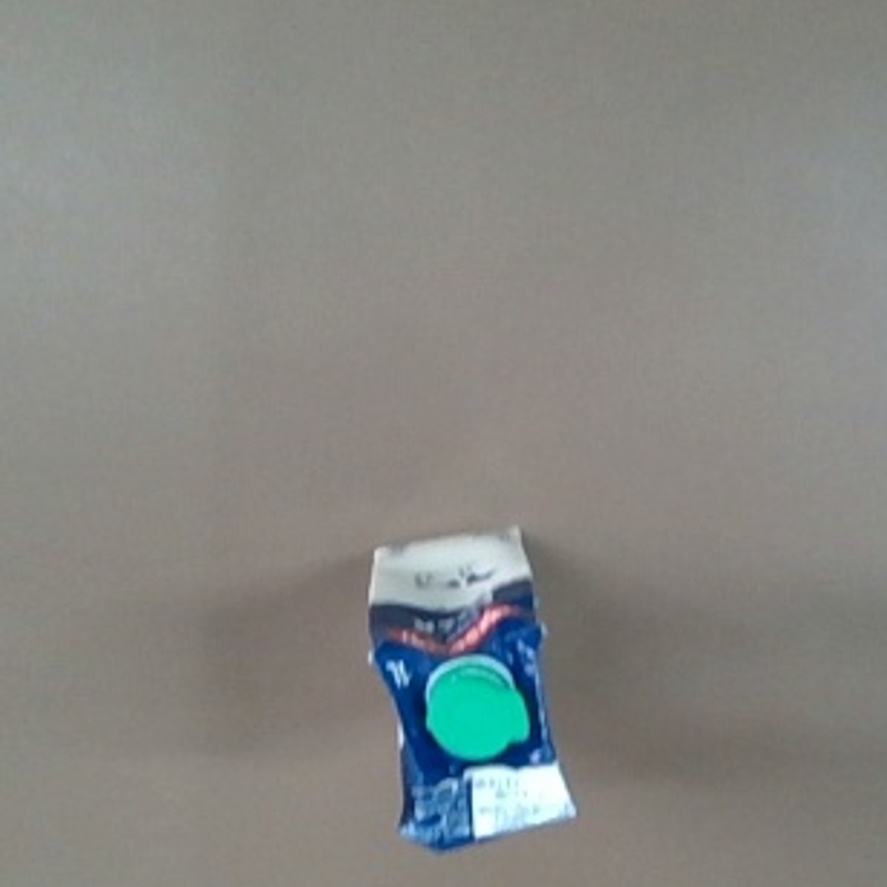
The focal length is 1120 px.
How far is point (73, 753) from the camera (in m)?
0.581
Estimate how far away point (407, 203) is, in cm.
52.8
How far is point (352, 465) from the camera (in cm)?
55.4
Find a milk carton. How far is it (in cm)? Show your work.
Position in the image: (470, 692)
Opposite edges: (396, 702), (540, 676)
Size in pixels = √((540 - 396)² + (702 - 676)²) = 146 px
Actual size ≈ 5.1 cm
Distance from the camera = focal length × actual size / size in pixels = 1120 × 5.1 / 146 = 39.1 cm
